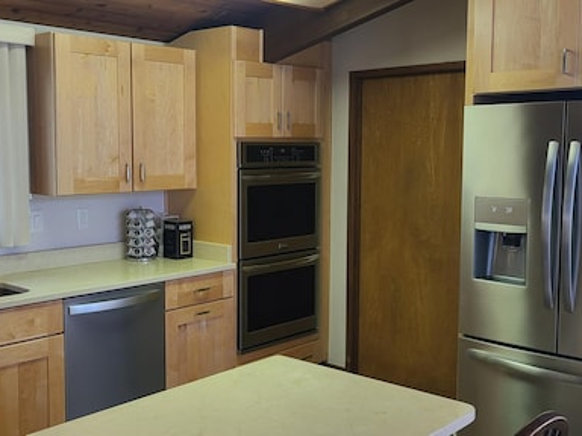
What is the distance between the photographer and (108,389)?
338cm

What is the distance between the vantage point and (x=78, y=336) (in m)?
3.21

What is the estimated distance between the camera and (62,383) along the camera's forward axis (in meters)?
3.17

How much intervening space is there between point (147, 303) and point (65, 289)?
0.43 m

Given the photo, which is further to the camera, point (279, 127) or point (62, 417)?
point (279, 127)

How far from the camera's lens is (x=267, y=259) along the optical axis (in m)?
4.17

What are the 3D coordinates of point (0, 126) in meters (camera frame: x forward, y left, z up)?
(3.38, 1.33, 0.42)

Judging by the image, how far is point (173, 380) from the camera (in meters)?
3.66

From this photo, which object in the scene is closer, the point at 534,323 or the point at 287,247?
the point at 534,323

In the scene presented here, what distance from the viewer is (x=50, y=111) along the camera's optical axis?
3.41 meters

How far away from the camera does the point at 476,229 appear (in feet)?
10.0

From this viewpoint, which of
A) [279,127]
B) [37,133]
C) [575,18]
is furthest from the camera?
[279,127]

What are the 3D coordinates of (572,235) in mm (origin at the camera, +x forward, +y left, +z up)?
(2777, -1034, -64)

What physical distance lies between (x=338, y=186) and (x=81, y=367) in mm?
2000

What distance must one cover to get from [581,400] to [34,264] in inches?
100

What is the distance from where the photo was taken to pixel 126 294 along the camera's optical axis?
3.37 m

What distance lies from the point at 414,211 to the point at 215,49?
144 cm

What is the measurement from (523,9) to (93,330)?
2232 millimetres

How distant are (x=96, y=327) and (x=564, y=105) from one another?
2134mm

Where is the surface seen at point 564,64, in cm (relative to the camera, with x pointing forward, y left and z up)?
(281, -102, 57)

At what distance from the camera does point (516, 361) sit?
2.98 m

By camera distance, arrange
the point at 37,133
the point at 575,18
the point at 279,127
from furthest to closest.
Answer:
1. the point at 279,127
2. the point at 37,133
3. the point at 575,18

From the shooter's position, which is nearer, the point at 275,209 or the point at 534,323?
the point at 534,323
